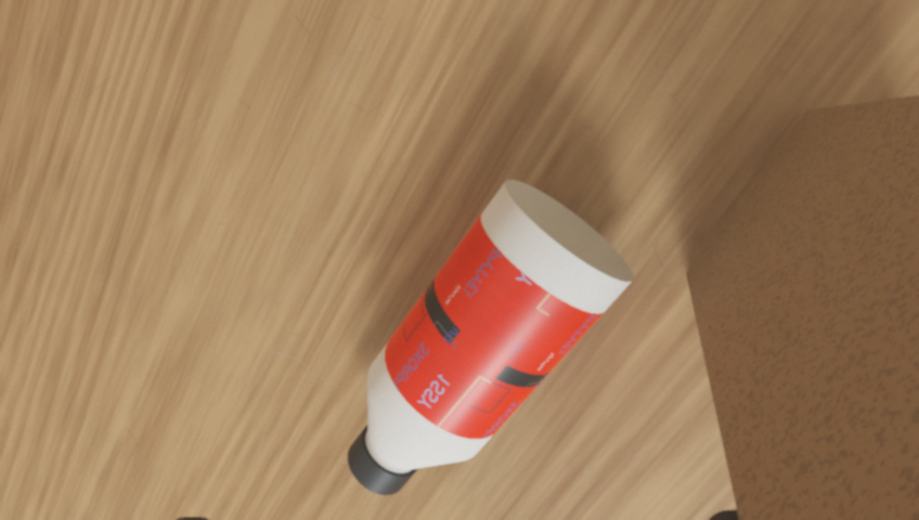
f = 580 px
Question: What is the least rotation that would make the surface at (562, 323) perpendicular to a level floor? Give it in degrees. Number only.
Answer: 49

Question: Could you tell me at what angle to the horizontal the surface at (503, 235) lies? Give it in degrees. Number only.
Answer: 32

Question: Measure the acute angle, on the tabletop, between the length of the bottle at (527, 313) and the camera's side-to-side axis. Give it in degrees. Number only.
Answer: 54

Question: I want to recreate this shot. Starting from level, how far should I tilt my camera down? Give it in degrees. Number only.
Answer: 68

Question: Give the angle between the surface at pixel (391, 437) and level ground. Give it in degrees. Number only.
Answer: 29

